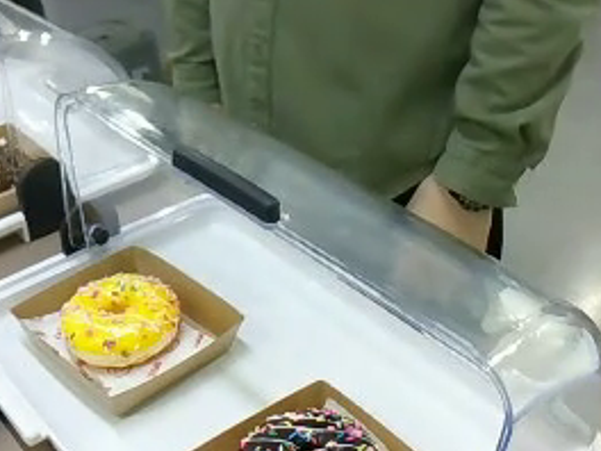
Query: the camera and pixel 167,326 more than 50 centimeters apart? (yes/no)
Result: Yes.
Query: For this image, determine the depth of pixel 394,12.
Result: 66.7 centimeters.
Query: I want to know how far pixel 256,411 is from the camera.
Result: 55.1 centimeters.
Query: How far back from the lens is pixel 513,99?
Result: 64.5 centimeters.
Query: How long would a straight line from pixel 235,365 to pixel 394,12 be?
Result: 31.1 centimeters.
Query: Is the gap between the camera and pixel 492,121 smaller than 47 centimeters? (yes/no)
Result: No.
